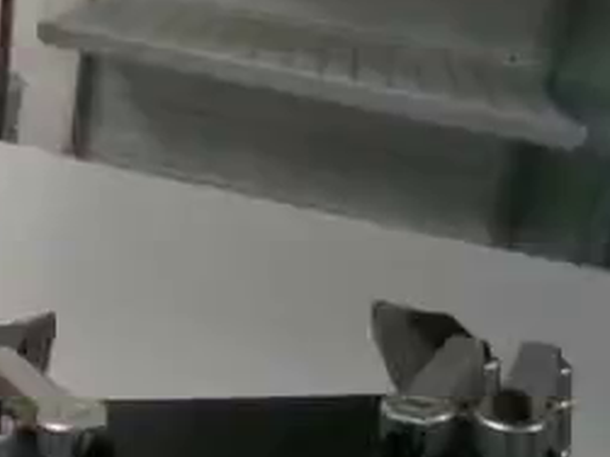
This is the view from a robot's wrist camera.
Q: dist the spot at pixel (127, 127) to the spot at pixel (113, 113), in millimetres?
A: Close to 45 millimetres.
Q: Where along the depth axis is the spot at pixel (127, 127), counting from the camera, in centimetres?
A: Approximately 171 centimetres.
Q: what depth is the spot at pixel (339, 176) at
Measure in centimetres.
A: Somewhere near 172 centimetres.
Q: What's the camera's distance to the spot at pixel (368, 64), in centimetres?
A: 143 centimetres, roughly.
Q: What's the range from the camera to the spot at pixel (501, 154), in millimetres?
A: The spot at pixel (501, 154) sits about 1660 millimetres away.
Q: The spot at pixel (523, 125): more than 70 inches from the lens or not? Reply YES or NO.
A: NO
